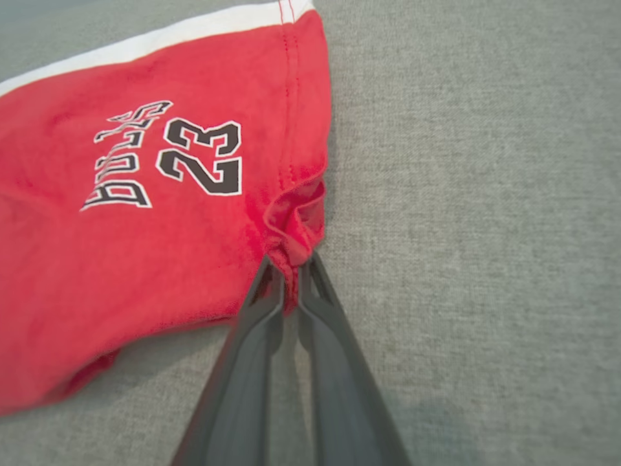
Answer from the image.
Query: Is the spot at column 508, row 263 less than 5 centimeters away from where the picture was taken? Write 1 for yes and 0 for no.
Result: 0
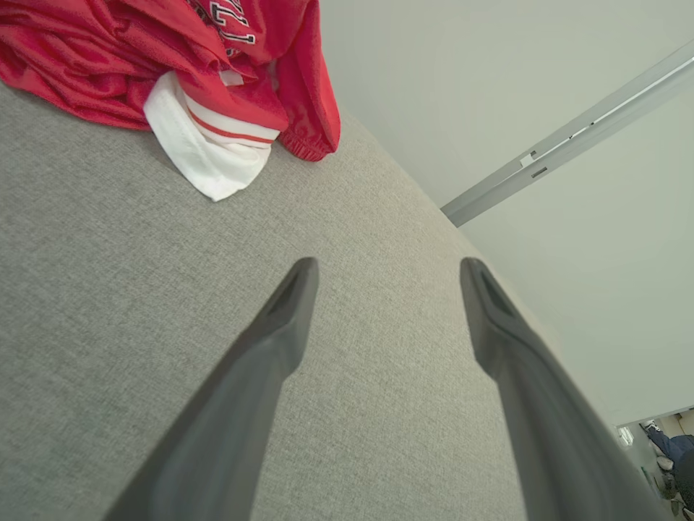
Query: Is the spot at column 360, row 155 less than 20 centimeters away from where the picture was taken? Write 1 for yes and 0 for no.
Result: 0
